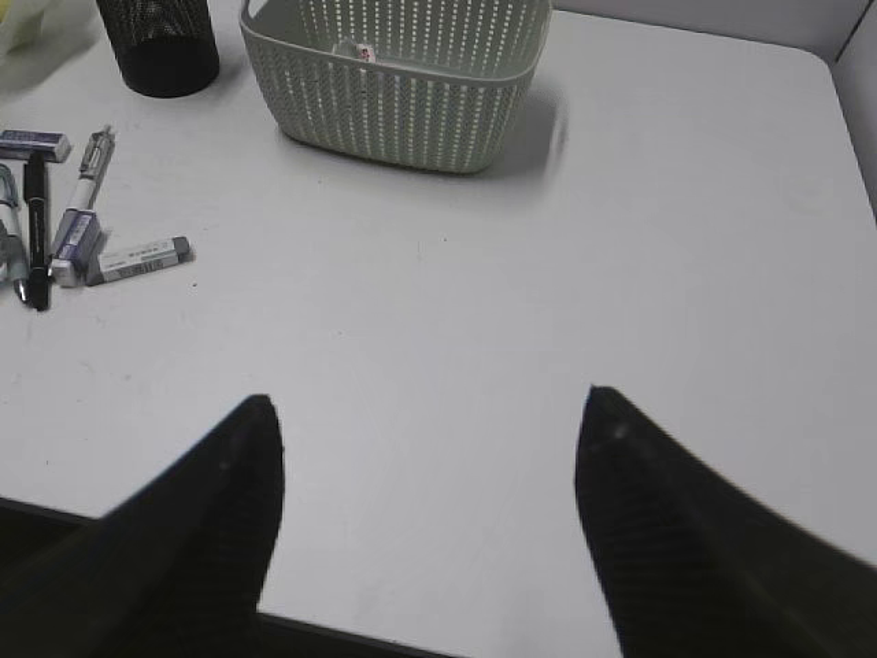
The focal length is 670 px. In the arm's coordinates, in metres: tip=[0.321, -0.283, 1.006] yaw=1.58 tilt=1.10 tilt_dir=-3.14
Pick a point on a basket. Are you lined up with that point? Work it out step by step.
Basket: at (396, 82)
Going straight down, the gripper lands: below the picture
Error right in the picture ~ -0.017 m
Error up in the picture ~ 0.330 m
Picture right, in the arm's axes = (cos(yaw), sin(yaw)) = (cos(1.58), sin(1.58)) = (-0.009, 1.000)
Picture up, in the arm's axes = (-sin(yaw), cos(yaw)) = (-1.000, -0.009)
Move = error right * picture right + error up * picture up = -0.017 * (-0.009, 1.000) + 0.330 * (-1.000, -0.009) = (-0.330, -0.020) m
Target = tip + move = (0.321, -0.283) + (-0.330, -0.020) = (-0.009, -0.303) m
Distance to move = sqrt((-0.330)**2 + (-0.020)**2) = 0.331 m
Lined up (within 0.02 m)? 0.331 >= 0.02, so no
